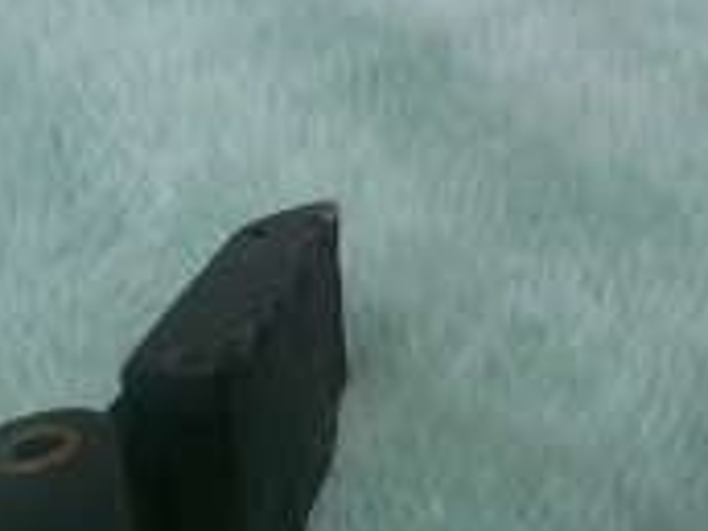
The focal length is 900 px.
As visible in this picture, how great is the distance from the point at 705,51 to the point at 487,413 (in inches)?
2.52

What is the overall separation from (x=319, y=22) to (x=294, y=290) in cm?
7.1

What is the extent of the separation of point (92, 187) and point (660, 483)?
3.45 inches

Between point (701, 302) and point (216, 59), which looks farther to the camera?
point (216, 59)

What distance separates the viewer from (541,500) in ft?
0.343

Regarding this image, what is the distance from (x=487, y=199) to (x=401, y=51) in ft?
0.097

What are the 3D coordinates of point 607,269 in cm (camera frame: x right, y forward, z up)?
(3.3, 11.5, -0.1)

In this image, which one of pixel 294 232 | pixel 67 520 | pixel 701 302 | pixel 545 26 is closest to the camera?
pixel 67 520

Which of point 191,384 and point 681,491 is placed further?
point 681,491

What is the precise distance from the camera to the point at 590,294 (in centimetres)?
11.4

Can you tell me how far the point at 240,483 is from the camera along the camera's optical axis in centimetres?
7.1

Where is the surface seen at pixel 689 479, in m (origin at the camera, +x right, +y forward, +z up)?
(0.040, 0.102, -0.025)

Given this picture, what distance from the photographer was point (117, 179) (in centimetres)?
13.5

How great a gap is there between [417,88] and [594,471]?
0.061m

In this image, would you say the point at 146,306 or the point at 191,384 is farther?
the point at 146,306

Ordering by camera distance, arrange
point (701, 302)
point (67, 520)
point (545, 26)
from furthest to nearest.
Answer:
point (545, 26)
point (701, 302)
point (67, 520)

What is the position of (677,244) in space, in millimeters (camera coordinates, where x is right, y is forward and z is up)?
(43, 114, 3)

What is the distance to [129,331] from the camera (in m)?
0.124

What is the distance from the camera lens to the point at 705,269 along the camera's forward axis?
0.367 feet

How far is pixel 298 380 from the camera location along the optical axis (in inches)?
3.28

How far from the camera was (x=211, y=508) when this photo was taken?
0.235 feet

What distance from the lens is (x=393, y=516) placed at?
10.7cm
